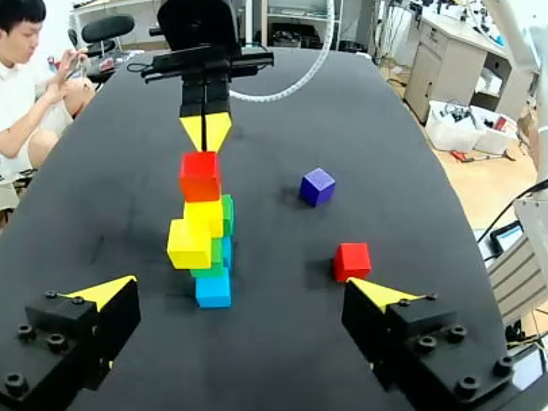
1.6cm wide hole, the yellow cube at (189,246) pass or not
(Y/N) N
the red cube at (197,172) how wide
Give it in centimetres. approx. 3.2cm
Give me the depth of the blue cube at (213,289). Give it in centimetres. approx. 24.3cm
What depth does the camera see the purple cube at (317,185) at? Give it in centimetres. approx. 33.1cm
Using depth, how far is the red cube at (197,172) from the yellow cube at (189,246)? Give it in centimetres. approx. 5.9cm
